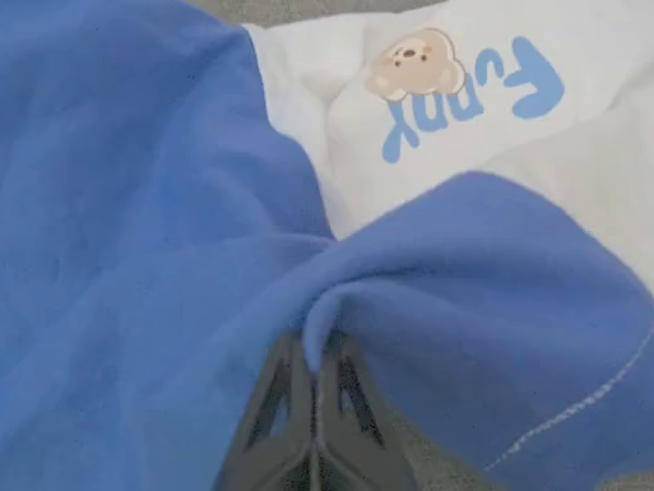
What depth would a depth sensor at the camera report for the small bear at pixel 414,64? A rough figure will do. 19 cm
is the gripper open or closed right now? it's closed, pinching a fold of the fabric.
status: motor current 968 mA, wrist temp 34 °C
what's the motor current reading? 968 mA
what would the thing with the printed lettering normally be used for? it looks like a piece of clothing, so it's for wearing.
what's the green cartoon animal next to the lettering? it's not green, it's a tan bear
